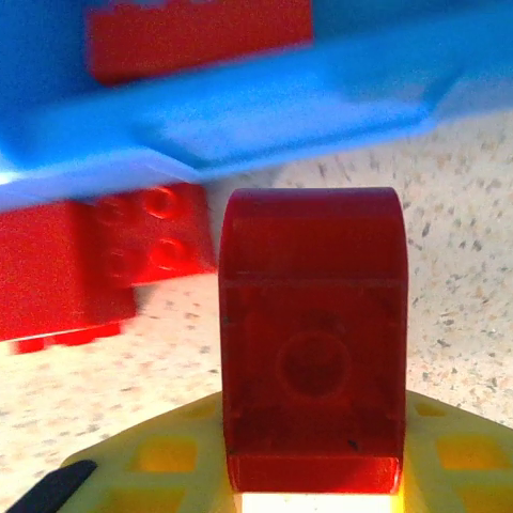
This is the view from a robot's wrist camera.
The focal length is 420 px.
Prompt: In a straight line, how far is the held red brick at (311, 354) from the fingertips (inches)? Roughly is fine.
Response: 1 in away.

